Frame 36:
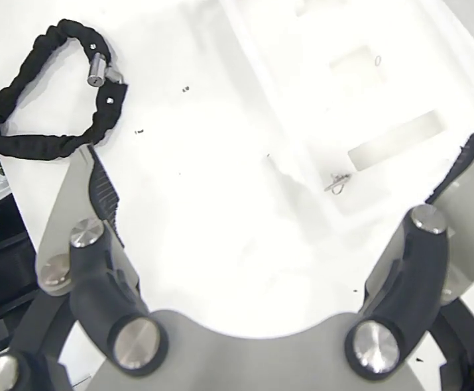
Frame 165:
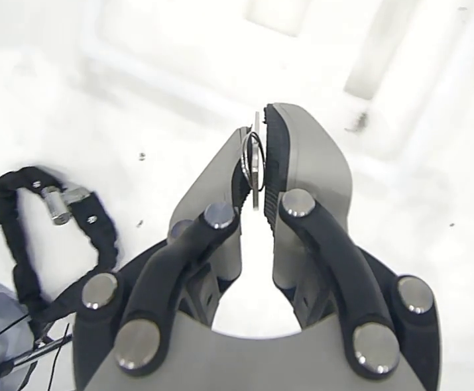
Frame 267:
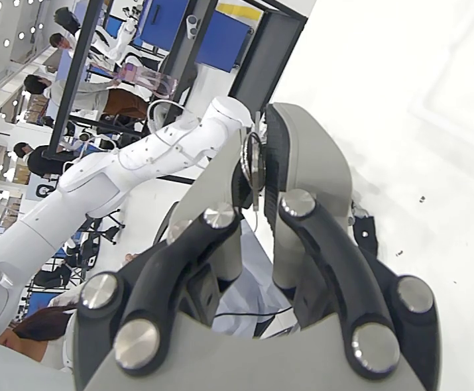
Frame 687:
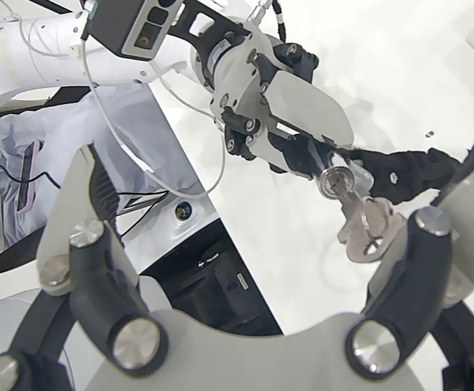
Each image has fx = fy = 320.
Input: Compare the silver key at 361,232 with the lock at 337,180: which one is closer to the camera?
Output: silver key
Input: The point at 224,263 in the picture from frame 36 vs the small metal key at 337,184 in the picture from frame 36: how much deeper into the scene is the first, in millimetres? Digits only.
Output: 71
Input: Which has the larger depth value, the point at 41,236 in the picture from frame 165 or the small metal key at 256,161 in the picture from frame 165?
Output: point at 41,236 in the picture from frame 165
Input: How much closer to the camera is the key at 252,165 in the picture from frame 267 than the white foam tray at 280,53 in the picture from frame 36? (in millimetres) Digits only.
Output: 216
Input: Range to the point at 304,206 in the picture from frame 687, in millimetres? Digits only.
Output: 420
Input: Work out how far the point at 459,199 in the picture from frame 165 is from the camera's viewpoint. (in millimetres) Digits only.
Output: 258
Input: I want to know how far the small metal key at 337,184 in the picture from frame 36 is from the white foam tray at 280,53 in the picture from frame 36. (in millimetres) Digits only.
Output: 155
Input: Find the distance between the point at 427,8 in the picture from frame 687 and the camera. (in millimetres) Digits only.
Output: 321
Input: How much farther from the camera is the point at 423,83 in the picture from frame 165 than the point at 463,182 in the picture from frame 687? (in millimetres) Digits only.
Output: 132
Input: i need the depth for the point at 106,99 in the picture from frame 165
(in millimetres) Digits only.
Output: 335
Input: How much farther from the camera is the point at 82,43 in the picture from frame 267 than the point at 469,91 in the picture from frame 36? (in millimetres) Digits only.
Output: 657
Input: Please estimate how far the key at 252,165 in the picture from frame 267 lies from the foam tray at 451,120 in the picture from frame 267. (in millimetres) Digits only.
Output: 364
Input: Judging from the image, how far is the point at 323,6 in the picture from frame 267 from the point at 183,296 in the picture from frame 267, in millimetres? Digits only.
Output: 758
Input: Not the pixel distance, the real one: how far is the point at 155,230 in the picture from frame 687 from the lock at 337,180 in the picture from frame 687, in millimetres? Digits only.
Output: 803
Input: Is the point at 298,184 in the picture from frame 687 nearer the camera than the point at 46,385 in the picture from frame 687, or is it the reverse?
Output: point at 46,385 in the picture from frame 687
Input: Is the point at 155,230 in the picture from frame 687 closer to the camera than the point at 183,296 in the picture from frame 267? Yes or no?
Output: no
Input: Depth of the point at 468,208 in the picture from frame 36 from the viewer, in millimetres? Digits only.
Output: 81
